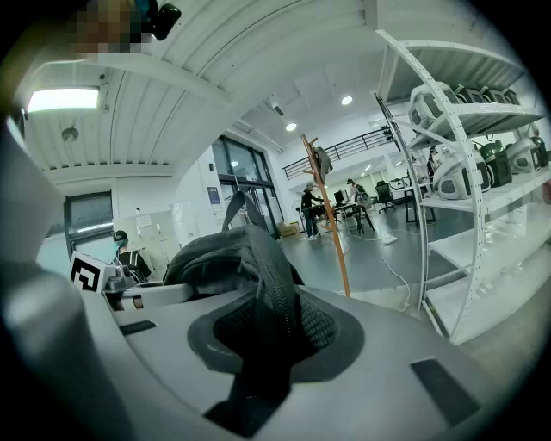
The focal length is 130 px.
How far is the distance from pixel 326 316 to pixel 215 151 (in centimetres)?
489.6

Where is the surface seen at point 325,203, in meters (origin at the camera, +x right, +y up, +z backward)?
(0.313, 0.115, -0.833)

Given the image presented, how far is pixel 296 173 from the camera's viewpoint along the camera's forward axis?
21.364 feet

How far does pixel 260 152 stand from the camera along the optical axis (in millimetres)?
5878

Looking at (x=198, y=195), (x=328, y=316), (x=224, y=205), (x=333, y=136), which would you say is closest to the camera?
(x=328, y=316)

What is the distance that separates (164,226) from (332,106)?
277.56 inches

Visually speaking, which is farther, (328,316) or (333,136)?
(333,136)

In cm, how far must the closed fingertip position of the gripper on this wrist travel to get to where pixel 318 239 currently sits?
369.4

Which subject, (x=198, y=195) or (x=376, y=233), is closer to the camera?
(x=376, y=233)

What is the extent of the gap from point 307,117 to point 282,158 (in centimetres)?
243.0

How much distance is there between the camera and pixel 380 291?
93.2 cm

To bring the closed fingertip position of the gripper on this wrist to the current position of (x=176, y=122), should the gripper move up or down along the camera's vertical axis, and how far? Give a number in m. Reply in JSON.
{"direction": "up", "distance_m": 1.350}

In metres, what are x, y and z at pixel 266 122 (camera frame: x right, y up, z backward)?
(-0.499, 4.144, -4.686)

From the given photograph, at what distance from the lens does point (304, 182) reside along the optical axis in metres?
6.29

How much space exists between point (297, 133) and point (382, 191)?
474.6cm

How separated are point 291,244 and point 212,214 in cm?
246.4

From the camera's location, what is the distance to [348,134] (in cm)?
496.8

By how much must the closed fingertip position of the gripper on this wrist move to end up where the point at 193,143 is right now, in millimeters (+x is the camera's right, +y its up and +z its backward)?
(-1327, 1270, -1532)

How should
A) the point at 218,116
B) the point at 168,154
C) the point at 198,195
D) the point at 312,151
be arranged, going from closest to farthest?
the point at 312,151
the point at 218,116
the point at 168,154
the point at 198,195

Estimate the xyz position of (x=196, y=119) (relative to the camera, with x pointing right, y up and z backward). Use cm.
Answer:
(-106.3, 132.5, -126.2)

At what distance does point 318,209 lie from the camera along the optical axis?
10.814 feet

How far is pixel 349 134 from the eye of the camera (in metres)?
4.95

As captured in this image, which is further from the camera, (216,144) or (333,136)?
(333,136)

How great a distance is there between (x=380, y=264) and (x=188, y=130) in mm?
3132

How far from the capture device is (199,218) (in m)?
2.60

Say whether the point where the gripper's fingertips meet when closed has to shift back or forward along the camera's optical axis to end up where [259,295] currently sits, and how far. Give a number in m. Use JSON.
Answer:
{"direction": "back", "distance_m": 0.019}

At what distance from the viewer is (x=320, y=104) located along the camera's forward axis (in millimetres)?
4183
